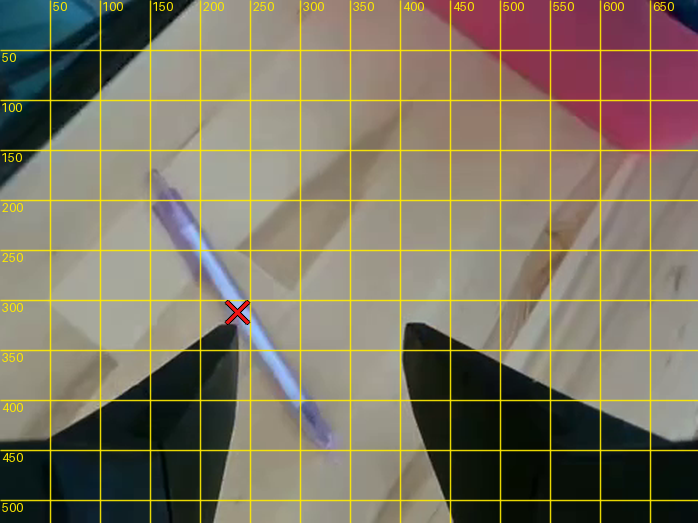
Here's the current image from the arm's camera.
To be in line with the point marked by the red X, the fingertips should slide 0.030 meters to the left.
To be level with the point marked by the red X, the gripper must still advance 0.089 meters.
